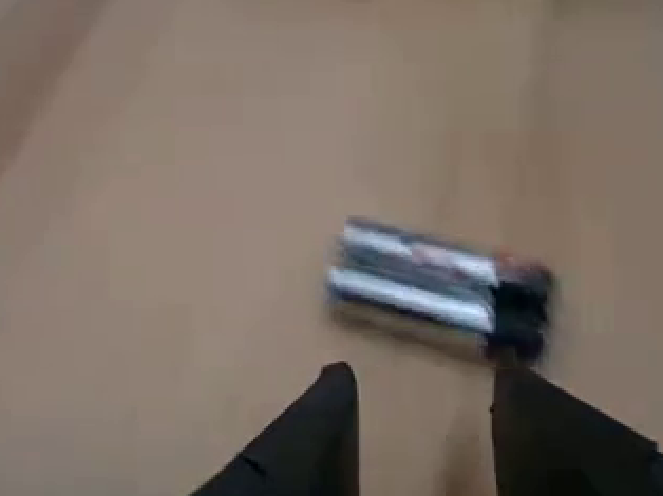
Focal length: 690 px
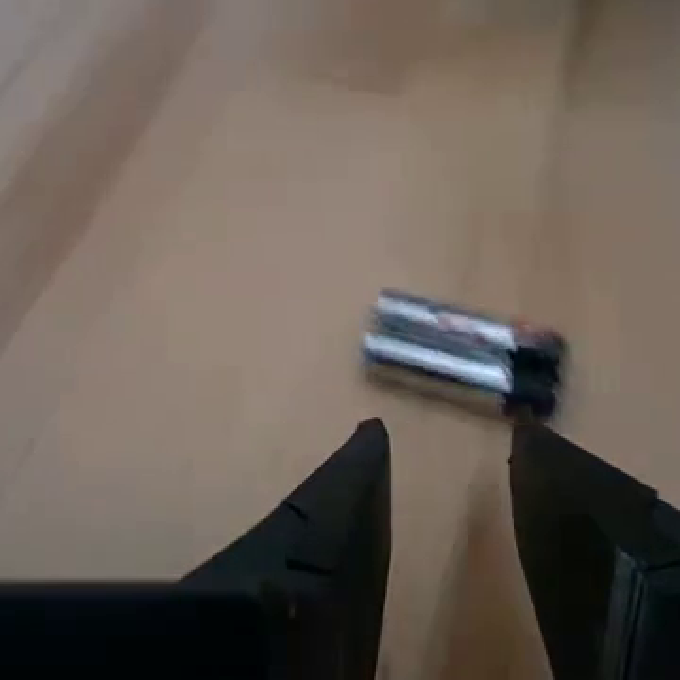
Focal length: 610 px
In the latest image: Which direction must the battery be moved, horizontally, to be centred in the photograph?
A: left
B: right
A
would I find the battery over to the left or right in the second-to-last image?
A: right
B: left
A
